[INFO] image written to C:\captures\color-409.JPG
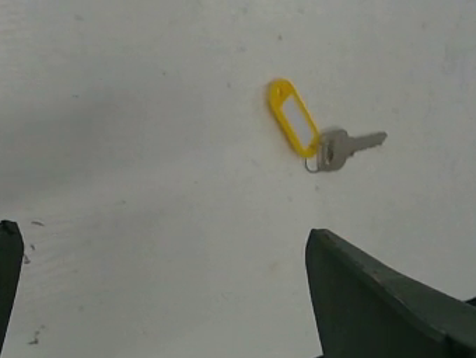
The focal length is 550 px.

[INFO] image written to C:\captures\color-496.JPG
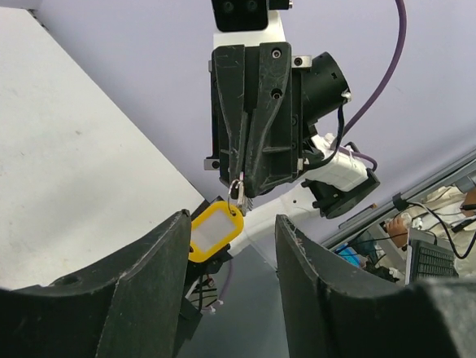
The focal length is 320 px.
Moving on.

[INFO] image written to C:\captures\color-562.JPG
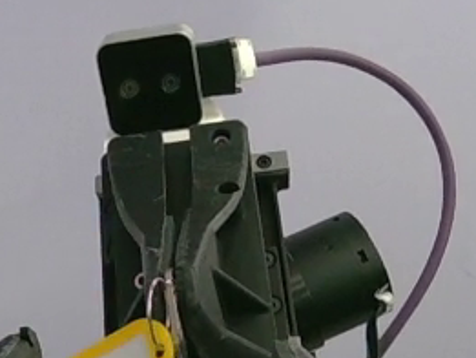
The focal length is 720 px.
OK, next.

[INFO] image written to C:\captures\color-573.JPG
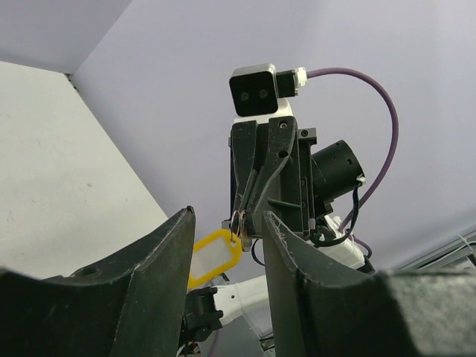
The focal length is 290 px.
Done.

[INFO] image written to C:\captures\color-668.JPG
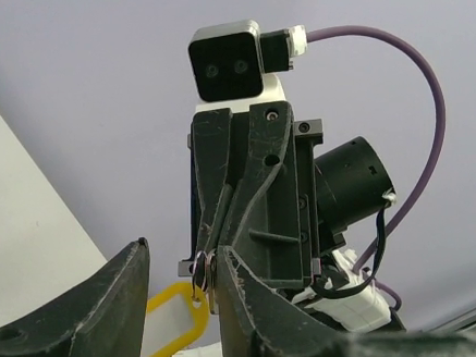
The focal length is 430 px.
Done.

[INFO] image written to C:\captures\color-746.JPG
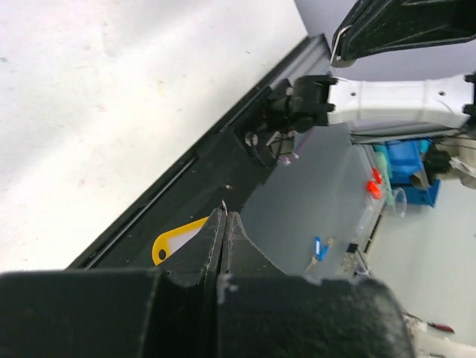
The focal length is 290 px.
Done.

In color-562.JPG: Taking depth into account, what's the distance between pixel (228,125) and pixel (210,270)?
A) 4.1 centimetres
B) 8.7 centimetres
B
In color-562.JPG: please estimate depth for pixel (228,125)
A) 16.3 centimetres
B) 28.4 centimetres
B
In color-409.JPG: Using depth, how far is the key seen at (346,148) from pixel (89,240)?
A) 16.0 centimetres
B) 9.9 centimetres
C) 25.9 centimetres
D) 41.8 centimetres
A
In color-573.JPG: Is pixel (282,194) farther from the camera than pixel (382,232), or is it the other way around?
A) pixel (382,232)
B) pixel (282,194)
A
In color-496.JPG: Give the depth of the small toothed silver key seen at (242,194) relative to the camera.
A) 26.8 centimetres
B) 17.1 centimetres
B
